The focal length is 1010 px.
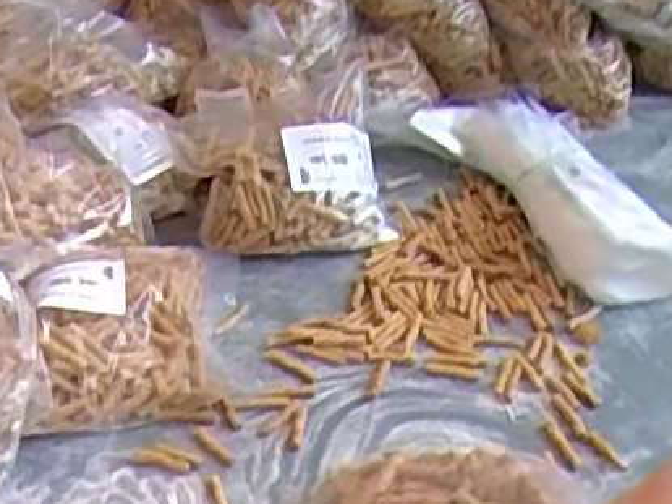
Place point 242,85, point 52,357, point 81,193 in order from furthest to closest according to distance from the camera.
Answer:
point 242,85
point 81,193
point 52,357

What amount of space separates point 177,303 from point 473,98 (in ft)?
1.654

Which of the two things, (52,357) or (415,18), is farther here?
(415,18)

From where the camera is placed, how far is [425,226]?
1075 millimetres

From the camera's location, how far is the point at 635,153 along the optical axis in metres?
1.212

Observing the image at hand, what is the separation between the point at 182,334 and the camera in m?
0.901

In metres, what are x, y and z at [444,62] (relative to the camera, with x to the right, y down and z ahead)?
(0.128, -0.226, 1.229)

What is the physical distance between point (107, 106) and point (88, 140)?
0.065 m

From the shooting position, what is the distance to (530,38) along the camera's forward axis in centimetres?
121.4

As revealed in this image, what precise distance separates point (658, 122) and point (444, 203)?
0.964ft

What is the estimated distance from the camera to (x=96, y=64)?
1.134 meters

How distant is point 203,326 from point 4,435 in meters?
0.210

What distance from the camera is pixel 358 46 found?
120.1 cm

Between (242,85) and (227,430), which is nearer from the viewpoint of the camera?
(227,430)

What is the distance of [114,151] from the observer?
3.432 feet

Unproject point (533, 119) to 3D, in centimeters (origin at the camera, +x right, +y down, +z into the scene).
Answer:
(22.1, -14.9, 116.9)

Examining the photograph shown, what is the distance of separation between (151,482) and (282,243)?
294 millimetres

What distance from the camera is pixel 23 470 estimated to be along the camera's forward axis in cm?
82.0

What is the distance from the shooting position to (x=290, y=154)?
1.024 m

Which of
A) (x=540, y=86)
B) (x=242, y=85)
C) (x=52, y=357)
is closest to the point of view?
(x=52, y=357)

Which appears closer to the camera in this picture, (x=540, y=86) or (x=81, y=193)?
(x=81, y=193)

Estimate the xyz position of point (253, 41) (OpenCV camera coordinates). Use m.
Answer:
(-0.093, -0.236, 1.140)

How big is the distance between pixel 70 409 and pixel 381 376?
276 millimetres
